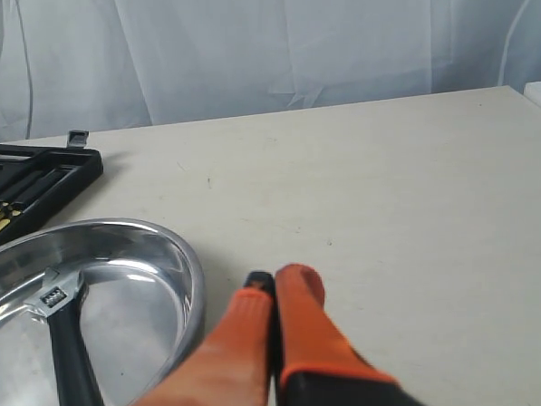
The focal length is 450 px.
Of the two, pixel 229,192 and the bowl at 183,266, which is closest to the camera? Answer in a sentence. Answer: Comparing how far pixel 229,192 and the bowl at 183,266 are from the camera, the nearer is the bowl at 183,266.
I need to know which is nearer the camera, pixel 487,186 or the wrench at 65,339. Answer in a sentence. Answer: Between pixel 487,186 and the wrench at 65,339, the one closer to the camera is the wrench at 65,339.
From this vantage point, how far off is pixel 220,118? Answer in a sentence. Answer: Relative to the camera, pixel 220,118 sits at a depth of 74.1 cm.
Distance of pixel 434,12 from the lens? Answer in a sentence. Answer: From the lens, pixel 434,12 is about 63.1 cm away.
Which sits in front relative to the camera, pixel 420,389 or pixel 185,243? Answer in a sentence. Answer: For pixel 420,389 versus pixel 185,243, closer to the camera is pixel 420,389.
